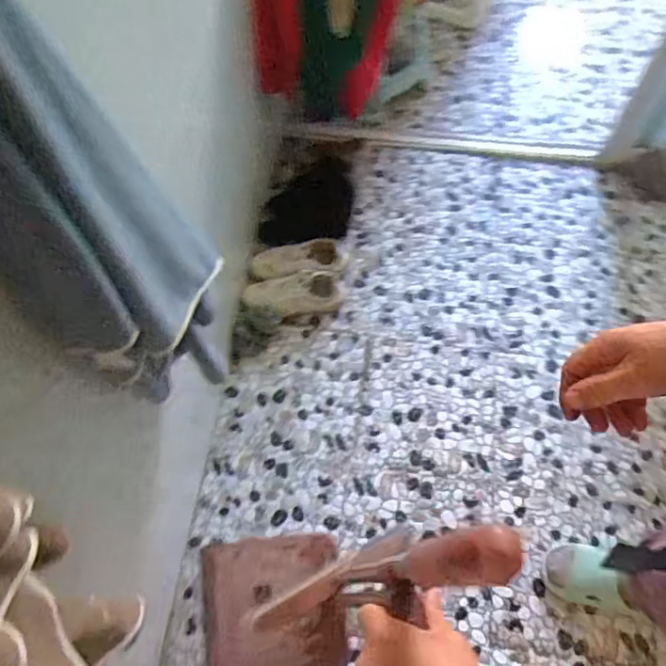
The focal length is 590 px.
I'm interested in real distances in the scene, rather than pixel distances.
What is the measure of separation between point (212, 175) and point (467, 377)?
851 millimetres

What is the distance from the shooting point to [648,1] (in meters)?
1.769

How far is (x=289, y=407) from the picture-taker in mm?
1282

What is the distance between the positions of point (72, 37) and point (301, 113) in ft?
2.414

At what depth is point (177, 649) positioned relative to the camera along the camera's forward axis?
1086 millimetres

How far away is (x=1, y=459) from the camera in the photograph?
1143 millimetres

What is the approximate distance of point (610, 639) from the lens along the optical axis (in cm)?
107.4

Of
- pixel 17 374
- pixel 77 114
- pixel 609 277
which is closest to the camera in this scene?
pixel 77 114

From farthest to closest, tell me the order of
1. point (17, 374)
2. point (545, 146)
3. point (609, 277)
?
point (545, 146)
point (609, 277)
point (17, 374)

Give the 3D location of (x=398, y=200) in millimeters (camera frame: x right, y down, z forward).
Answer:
(168, -339, 1509)

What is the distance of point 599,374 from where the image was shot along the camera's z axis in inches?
17.01

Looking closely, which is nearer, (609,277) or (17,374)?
(17,374)

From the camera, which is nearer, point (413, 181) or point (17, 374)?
point (17, 374)

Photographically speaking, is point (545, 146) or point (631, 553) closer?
point (631, 553)

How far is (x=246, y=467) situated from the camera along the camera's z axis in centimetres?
122.7

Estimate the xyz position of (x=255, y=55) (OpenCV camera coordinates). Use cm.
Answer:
(-20.1, -71.7, 152.5)

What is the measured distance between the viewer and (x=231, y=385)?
1289 mm

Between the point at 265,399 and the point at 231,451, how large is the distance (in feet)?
0.432

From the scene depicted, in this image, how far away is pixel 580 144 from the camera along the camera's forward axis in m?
1.568

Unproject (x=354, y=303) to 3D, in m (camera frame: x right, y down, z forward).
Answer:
(0.050, -0.069, 1.378)

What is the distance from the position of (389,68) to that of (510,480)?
3.639 feet

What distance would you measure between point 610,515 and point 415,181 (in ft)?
2.980

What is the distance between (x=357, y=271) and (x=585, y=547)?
2.489 ft
